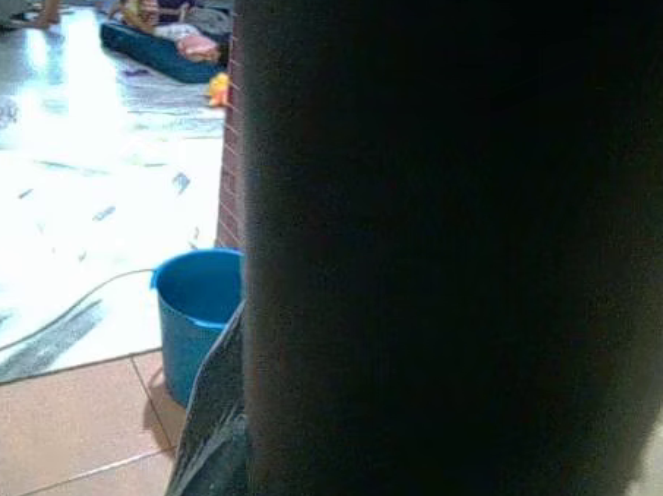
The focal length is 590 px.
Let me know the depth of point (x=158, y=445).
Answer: The depth is 1.062 meters.
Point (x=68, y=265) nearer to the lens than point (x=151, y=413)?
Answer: No
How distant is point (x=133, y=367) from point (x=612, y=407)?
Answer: I get 1.243 meters.
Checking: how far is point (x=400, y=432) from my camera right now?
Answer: I'd say 0.065 meters.
